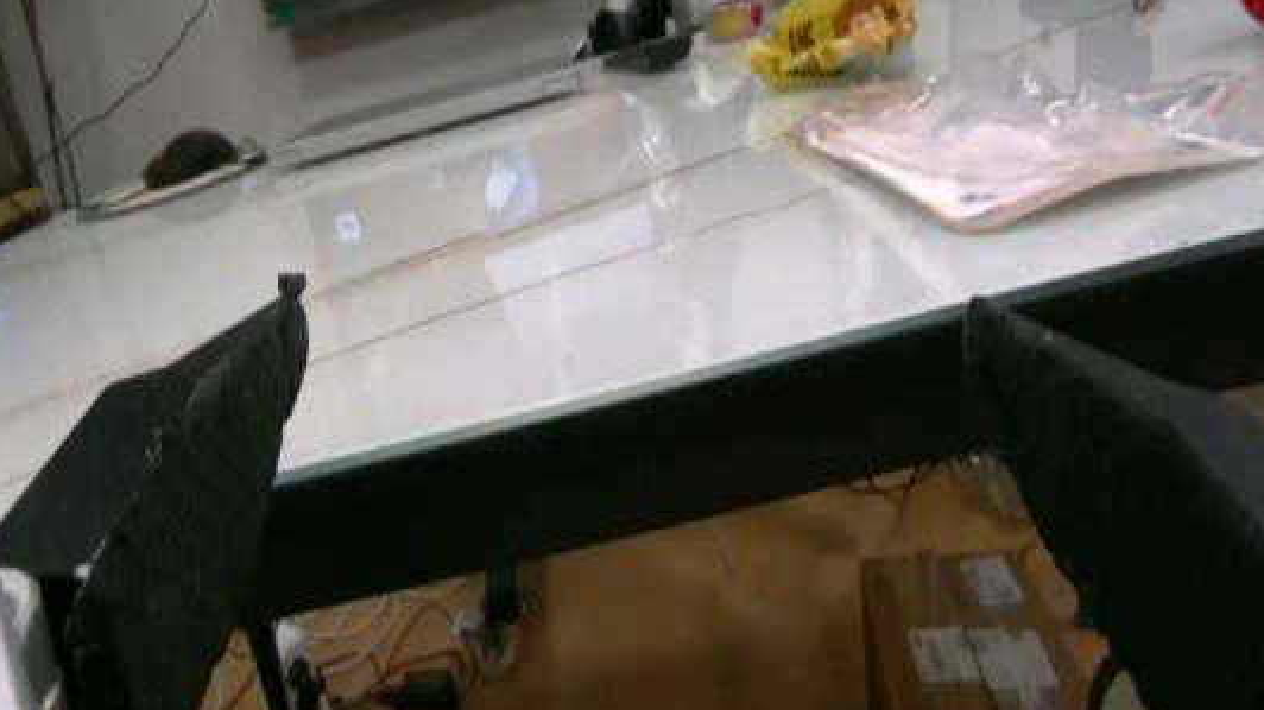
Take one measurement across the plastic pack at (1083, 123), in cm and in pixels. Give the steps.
True size ~ 15.7 cm
Opposite edges: (860, 170), (1230, 93)
Size in pixels = sqrt((1230 - 860)**2 + (170 - 93)**2) = 378 px
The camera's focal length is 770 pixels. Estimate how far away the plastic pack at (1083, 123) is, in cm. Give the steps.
Depth = focal length * true size / size in pixels = 770 * 15.7 / 378 = 32.0 cm
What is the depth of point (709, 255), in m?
0.311
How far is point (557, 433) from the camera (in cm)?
23.8
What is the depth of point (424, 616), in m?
1.515
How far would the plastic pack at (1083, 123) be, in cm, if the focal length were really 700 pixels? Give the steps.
Depth = focal length * true size / size in pixels = 700 * 15.7 / 378 = 29.1 cm
